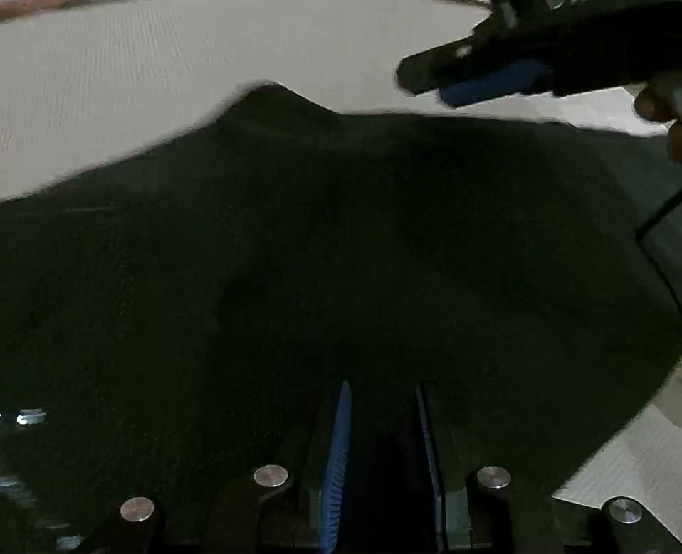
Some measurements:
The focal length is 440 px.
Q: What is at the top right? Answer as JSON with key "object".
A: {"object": "black gripper with a blue pad"}
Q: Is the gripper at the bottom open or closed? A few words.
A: Open, at least partly
Q: I'm trying to tell which is farther from the camera, the point at pixel (19, 96) or point (17, 300).
A: the point at pixel (19, 96)
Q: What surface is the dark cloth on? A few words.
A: A pale, textured surface
Q: How far is point (216, 212) from where the picture was taken, in cm? Roughly is fine.
A: 18 centimeters
